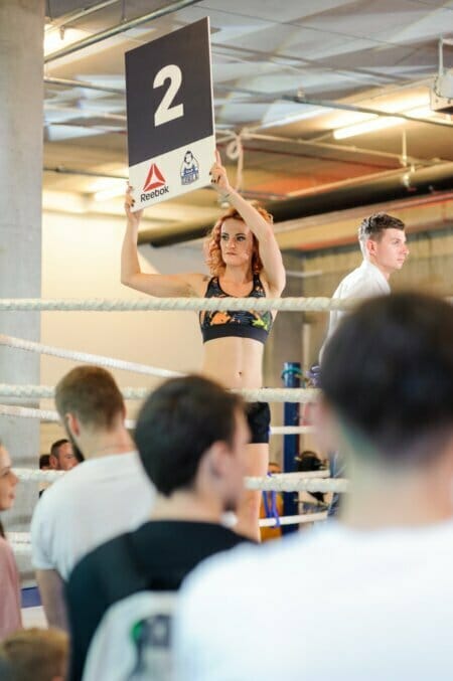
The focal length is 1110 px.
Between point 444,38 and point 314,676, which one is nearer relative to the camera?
point 314,676

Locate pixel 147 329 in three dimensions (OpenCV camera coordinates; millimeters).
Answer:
(-870, -122, 12188)

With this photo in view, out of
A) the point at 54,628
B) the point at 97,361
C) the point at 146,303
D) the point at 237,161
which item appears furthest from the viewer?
the point at 237,161

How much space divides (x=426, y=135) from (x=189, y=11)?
362 cm

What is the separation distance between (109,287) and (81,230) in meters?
0.68

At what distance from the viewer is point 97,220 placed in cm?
1205

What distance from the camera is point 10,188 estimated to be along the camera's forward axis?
17.9ft

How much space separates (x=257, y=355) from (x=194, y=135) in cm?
75

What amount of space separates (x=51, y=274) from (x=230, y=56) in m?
4.74

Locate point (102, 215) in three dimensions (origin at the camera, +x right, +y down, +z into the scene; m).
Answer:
(-1.36, -1.36, 12.10)

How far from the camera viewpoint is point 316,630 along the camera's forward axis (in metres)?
0.78

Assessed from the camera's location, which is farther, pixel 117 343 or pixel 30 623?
pixel 117 343

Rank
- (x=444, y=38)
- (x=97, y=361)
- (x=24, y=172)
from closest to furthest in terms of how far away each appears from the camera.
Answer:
(x=97, y=361) < (x=24, y=172) < (x=444, y=38)

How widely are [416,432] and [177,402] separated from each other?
53 centimetres

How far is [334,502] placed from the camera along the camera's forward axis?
380 cm

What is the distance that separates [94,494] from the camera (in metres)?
1.72

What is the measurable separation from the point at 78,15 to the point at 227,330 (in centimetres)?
363

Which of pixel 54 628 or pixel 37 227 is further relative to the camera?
pixel 37 227

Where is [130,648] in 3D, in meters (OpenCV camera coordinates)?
(-0.11, 0.35, 1.24)

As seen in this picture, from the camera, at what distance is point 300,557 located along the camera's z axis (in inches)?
32.1

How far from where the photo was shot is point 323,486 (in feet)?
9.75

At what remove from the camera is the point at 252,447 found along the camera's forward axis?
3422 millimetres

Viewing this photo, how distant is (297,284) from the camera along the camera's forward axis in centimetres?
1370
